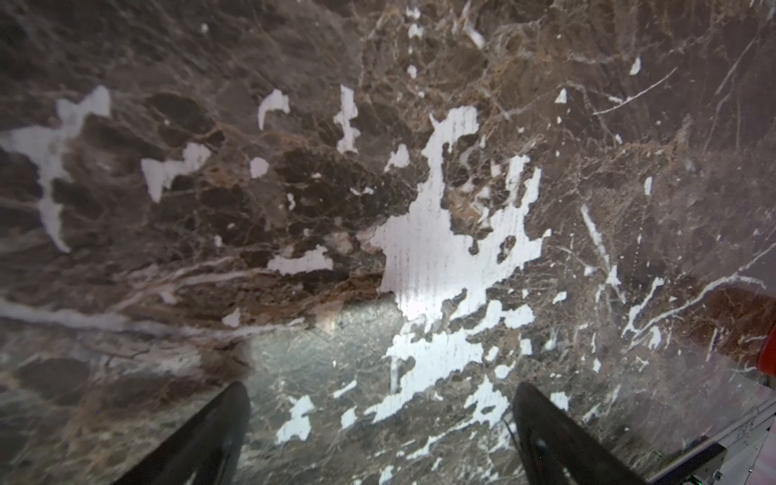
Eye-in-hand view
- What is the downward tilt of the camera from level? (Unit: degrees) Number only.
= 63
